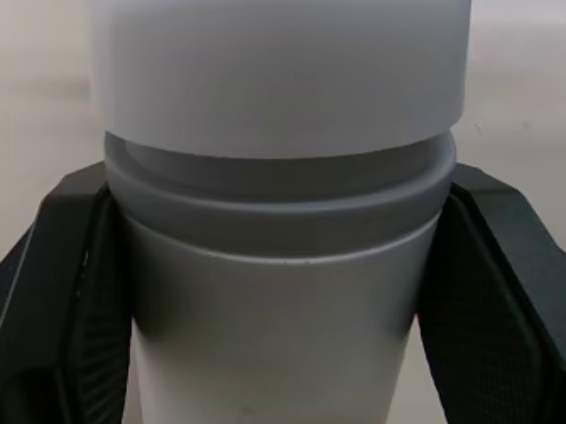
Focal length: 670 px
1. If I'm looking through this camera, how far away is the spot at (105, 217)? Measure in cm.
7.4 cm
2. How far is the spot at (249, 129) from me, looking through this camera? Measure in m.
0.063 m
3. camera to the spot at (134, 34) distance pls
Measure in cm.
6.2 cm
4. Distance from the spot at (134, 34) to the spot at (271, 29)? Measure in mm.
13 mm
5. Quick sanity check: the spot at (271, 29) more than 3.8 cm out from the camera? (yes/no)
Yes
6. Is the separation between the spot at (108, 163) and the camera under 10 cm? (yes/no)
Yes
